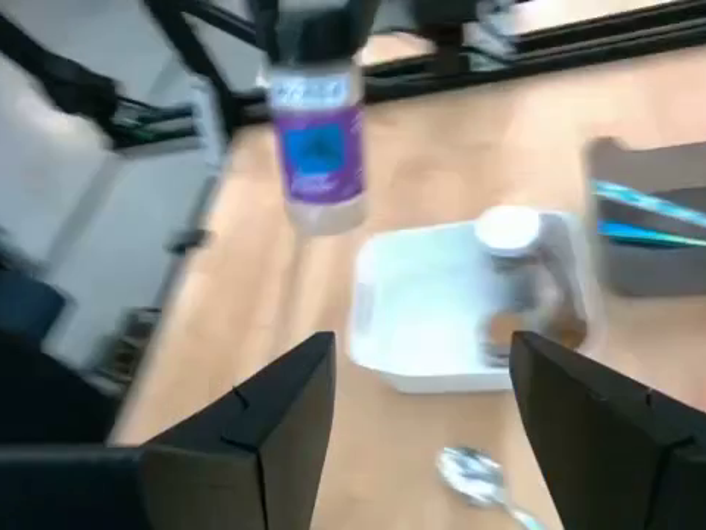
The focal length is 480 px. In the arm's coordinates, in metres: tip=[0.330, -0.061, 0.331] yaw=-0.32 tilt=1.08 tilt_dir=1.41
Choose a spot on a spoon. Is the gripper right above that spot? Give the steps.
Spoon: pixel (469, 471)
Going straight down, the gripper lands: below the image
Gap right in the image: about -0.022 m
Gap up in the image: about 0.063 m
Image right, in the arm's axes = (cos(yaw), sin(yaw)) = (cos(-0.32), sin(-0.32)) = (0.949, -0.315)
Image up, in the arm's axes = (-sin(yaw), cos(yaw)) = (0.315, 0.949)
Move = gap right * image right + gap up * image up = -0.022 * (0.949, -0.315) + 0.063 * (0.315, 0.949) = (-0.001, 0.067) m
New position = tip + move = (0.330, -0.061) + (-0.001, 0.067) = (0.329, 0.006) m
Distance to move = sqrt((-0.001)^2 + 0.067^2) = 0.067 m
Lined up (within 0.02 m)? 0.067 >= 0.02, so no
